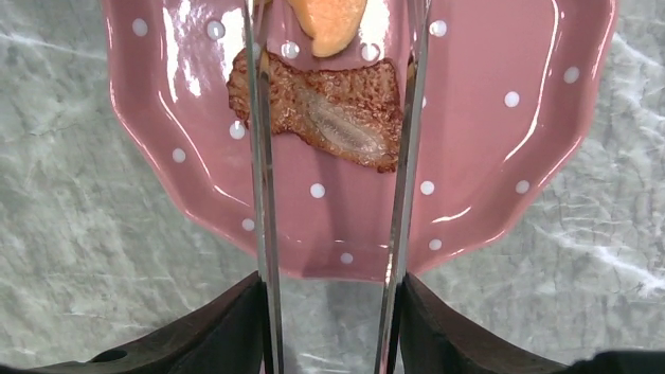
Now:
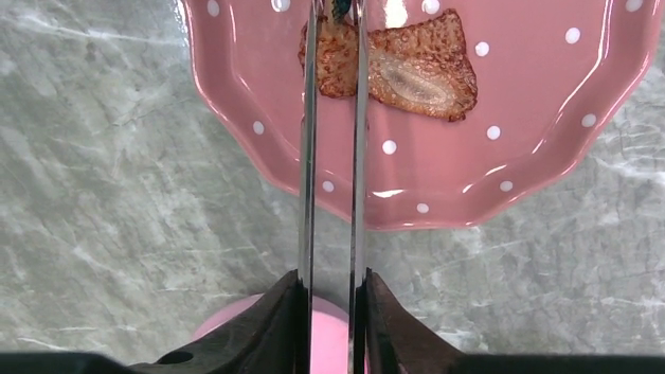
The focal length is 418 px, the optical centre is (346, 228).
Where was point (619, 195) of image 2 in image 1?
[557, 265]
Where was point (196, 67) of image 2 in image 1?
[113, 84]
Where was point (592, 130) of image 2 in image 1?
[524, 197]
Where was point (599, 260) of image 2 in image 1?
[534, 330]
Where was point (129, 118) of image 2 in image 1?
[48, 128]
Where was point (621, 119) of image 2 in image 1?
[560, 188]
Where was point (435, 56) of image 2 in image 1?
[367, 104]
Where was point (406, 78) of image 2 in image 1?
[335, 123]
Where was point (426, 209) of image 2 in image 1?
[350, 259]
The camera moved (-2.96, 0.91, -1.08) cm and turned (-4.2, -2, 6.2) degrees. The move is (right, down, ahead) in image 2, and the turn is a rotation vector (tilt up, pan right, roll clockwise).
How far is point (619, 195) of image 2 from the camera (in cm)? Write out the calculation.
Same point in image 1: (557, 265)
Lens distortion: small
Corrected for the turn = (557, 265) rotated by (4.2, 2, -6.2) degrees = (576, 211)
Disparity in x = 576 - 619 = -43 px
Pixels from centre = 576 - 346 = 230 px
Depth = (focal length * move right - pixels from centre * move ahead) / disparity = (418 * (-2.96) - 230 * (-1.08)) / (-43) = (-1237.28 - (-248.4)) / (-43) = -988.88 / (-43) = 23.0 cm
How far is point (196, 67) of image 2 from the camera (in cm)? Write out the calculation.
Same point in image 1: (113, 84)
Lens distortion: small
Corrected for the turn = (113, 84) rotated by (4.2, 2, -6.2) degrees = (110, 78)
Disparity in x = 110 - 196 = -86 px
Pixels from centre = 110 - 346 = -236 px
Depth = (focal length * move right - pixels from centre * move ahead) / disparity = (418 * (-2.96) - (-236) * (-1.08)) / (-86) = (-1237.28 - 254.88) / (-86) = -1492.16 / (-86) = 17.4 cm
